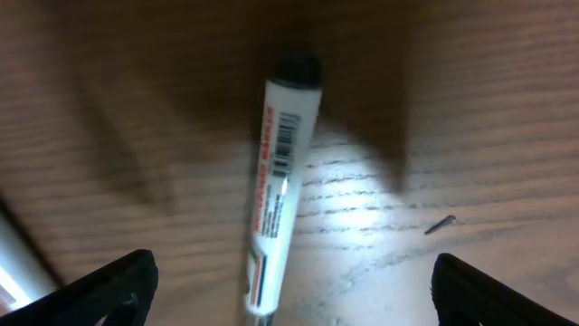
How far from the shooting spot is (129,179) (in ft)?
0.34

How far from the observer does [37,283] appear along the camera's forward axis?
117 millimetres

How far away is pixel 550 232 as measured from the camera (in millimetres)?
121

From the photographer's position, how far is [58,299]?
0.06m

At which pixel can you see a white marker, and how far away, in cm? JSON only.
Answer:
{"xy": [282, 181], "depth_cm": 8.8}

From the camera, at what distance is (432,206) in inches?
4.46

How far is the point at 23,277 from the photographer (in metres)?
0.11

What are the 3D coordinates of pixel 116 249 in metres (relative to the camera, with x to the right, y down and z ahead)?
(-0.072, 0.035, 0.119)

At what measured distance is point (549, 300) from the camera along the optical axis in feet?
0.46

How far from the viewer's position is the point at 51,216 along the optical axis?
0.364 ft

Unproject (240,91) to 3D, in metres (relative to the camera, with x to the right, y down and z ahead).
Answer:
(-0.016, -0.022, 0.092)

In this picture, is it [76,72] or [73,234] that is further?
[73,234]

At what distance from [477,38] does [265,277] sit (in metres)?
0.10

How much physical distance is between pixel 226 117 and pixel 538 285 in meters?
0.16

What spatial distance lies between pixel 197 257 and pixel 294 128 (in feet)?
0.25

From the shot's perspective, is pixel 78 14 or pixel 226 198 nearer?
pixel 78 14

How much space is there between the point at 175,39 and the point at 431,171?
9.5cm
